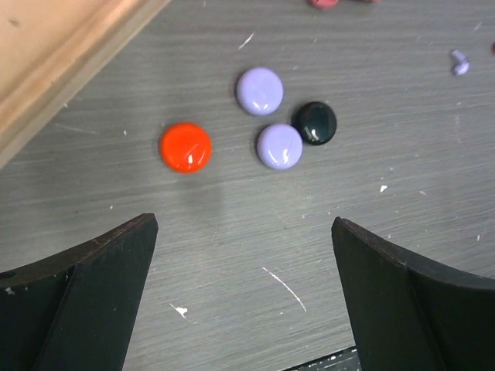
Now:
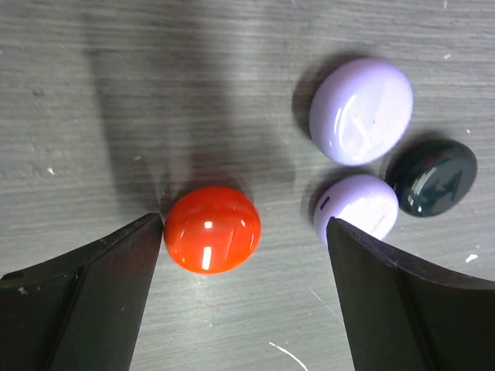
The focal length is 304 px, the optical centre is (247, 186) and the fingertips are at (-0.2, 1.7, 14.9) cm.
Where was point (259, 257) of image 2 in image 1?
[235, 185]
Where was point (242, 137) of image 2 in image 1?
[207, 112]
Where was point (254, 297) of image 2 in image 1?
[240, 218]
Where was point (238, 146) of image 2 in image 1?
[206, 116]
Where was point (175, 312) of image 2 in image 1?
[190, 230]
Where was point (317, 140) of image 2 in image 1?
[243, 104]
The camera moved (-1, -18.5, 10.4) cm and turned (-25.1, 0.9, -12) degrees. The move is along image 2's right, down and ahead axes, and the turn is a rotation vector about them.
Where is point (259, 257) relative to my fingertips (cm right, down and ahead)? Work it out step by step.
Same point in image 1: (235, 185)
Lens distortion: small
Corrected for the turn = (235, 185) rotated by (25.1, -0.9, 12) degrees = (244, 40)
Shift in y = 40 − 257 = -217 px
Pixels from centre = 40 − 186 = -146 px
Depth = (focal length × move down − pixels from centre × move ahead) / shift = (304 × (-18.5) − (-146) × 10.4) / (-217) = (-5624 − (-1518.4)) / (-217) = -4105.6 / (-217) = 18.9 cm
Right of the camera = (x − centre x) × depth / focal length = (259 − 247) × 18.9 / 304 = 0.7 cm
Down from the camera = (y − centre y) × depth / focal length = (257 − 186) × 18.9 / 304 = 4.4 cm
Offset = (right, down, depth) − fingertips = (0.7, 4.4, 18.9) − (-0.2, 1.7, 14.9) = (0.9, 2.7, 4.0) cm
If I closed now, would that point be between the fingertips? no
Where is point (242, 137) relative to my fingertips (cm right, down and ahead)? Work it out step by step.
Same point in image 1: (207, 112)
Lens distortion: small
Corrected for the turn = (207, 112) rotated by (25.1, -0.9, 12) degrees = (228, -68)
Shift in y = -68 − 137 = -205 px
Pixels from centre = -68 − 186 = -254 px
Depth = (focal length × move down − pixels from centre × move ahead) / shift = (304 × (-18.5) − (-254) × 10.4) / (-205) = (-5624 − (-2641.6)) / (-205) = -2982.4 / (-205) = 14.5 cm
Right of the camera = (x − centre x) × depth / focal length = (242 − 247) × 14.5 / 304 = -0.2 cm
Down from the camera = (y − centre y) × depth / focal length = (137 − 186) × 14.5 / 304 = -2.3 cm
Offset = (right, down, depth) − fingertips = (-0.2, -2.3, 14.5) − (-0.2, 1.7, 14.9) = (0.0, -4.0, -0.4) cm
If I closed now, would that point be between the fingertips? no
